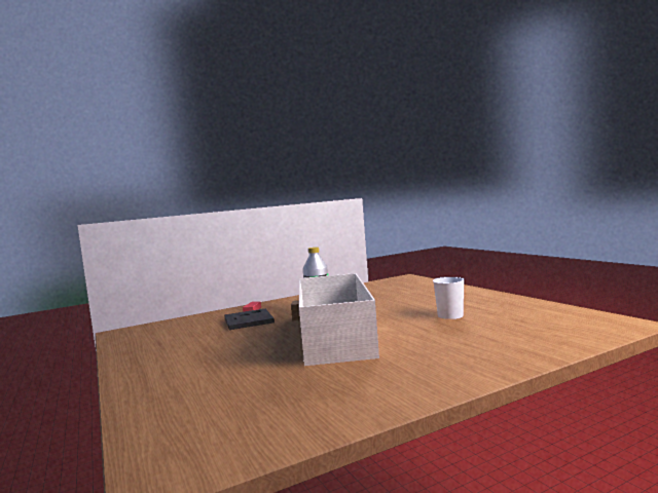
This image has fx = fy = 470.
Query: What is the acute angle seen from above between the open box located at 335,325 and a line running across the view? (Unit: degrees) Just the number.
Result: 87
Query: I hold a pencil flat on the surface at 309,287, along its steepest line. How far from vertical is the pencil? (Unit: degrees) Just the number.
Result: 0
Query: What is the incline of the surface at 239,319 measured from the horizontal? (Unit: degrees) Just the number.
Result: 2
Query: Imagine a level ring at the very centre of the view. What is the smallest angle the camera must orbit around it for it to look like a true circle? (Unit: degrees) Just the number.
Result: 83
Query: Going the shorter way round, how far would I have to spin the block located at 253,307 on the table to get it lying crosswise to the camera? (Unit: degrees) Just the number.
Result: 78
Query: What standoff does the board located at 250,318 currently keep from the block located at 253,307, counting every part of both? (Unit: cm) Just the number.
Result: 1.3
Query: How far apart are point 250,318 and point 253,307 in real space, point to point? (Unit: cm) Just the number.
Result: 11.0
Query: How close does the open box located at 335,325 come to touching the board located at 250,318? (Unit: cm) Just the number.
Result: 7.8
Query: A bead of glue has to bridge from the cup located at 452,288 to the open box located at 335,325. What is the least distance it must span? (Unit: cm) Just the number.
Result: 17.8
